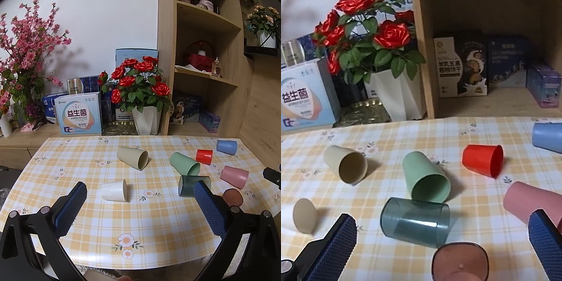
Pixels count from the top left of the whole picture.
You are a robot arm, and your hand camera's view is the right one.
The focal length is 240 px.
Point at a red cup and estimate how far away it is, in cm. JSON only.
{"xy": [483, 160], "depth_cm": 44.0}
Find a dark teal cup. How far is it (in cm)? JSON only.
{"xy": [416, 222], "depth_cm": 32.5}
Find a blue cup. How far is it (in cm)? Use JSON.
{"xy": [555, 138], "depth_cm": 48.0}
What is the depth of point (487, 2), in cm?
74.1
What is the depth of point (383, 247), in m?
0.358
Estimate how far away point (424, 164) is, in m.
0.415
